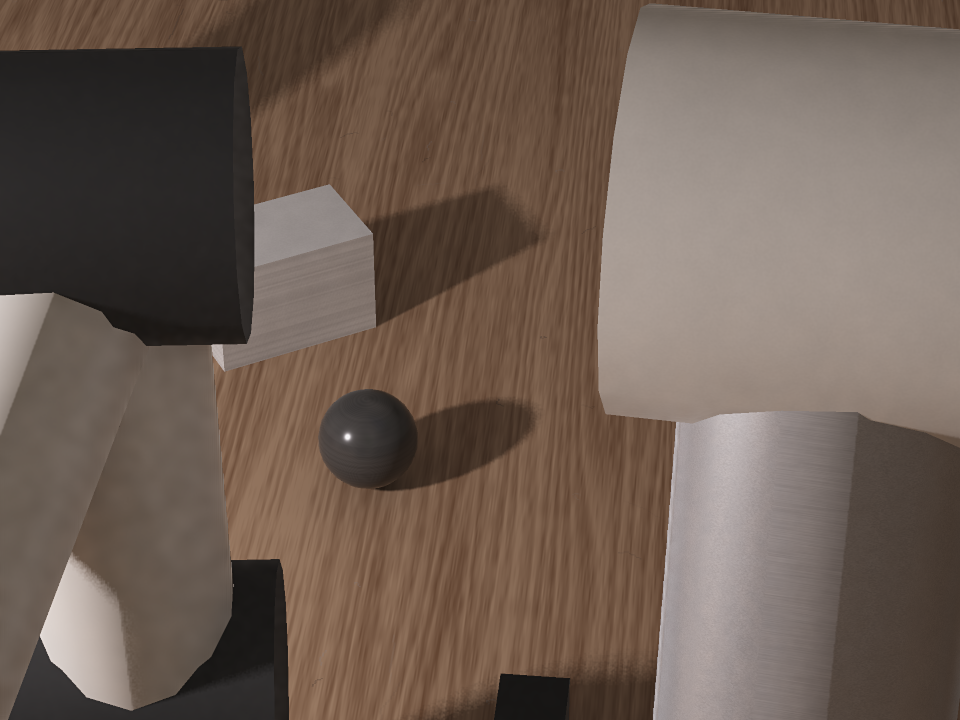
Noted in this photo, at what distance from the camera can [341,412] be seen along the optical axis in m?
1.018

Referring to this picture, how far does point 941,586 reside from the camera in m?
0.641

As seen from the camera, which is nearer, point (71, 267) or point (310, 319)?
point (71, 267)

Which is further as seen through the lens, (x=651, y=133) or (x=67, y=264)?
(x=67, y=264)

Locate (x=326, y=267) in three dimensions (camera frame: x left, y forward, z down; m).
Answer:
(0.065, 1.098, -0.039)

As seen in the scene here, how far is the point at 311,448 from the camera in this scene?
105.9 centimetres

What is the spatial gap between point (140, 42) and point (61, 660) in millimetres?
632

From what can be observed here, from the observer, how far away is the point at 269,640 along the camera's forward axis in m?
0.766

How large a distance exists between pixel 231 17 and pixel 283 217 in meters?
0.277

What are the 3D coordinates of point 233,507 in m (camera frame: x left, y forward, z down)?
(0.098, 1.029, 0.059)

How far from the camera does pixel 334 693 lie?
0.942 m

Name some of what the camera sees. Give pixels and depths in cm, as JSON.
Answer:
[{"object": "block", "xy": [306, 277], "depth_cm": 109.6}]

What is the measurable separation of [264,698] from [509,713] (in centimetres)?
15.7

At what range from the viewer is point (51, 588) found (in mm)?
673

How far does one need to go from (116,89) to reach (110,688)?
0.649ft

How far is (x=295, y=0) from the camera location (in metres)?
1.372

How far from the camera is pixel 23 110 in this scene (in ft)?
2.109
